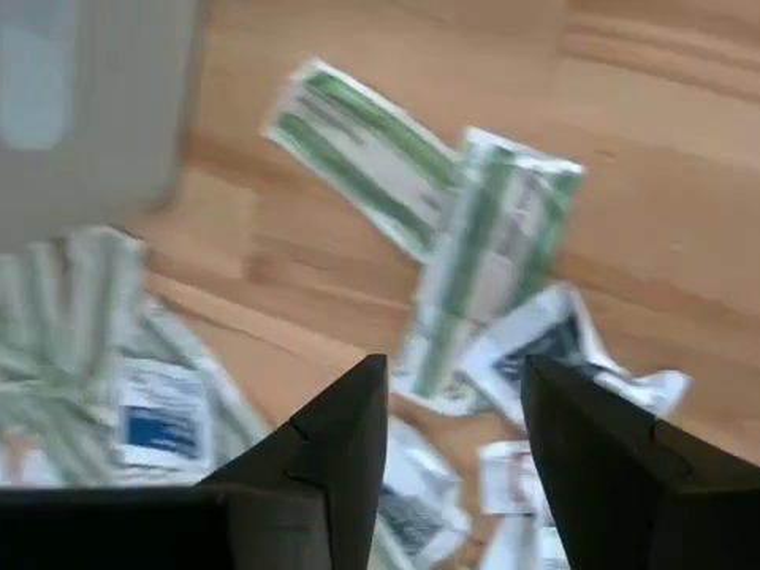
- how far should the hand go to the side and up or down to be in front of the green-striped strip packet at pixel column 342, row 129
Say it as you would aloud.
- left: one inch and up: two inches
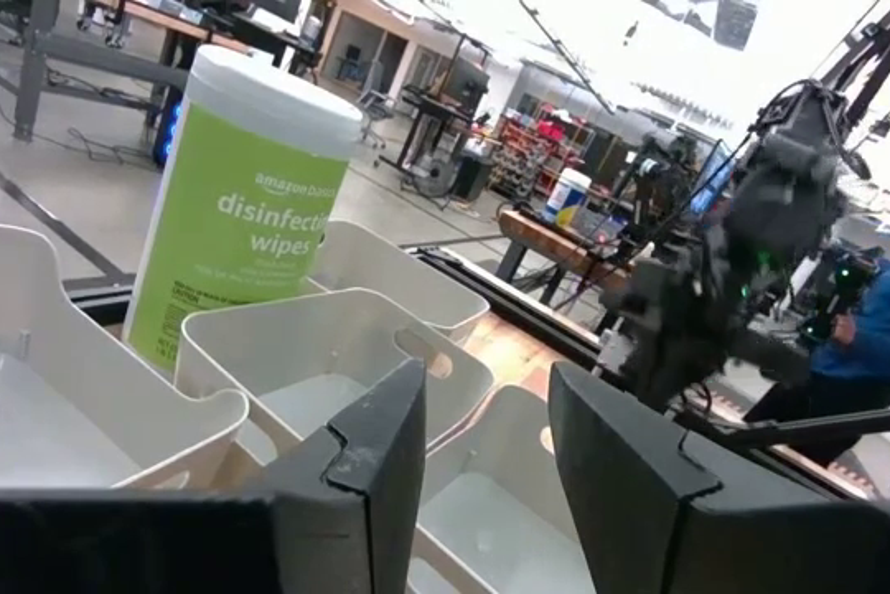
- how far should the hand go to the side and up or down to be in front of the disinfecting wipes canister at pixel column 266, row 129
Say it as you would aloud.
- left: four inches and up: two inches
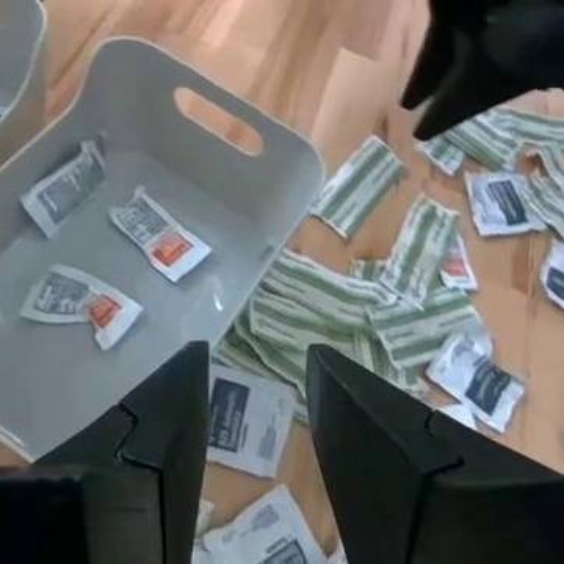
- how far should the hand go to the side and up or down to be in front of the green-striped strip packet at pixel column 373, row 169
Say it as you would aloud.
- right: four inches and up: zero inches
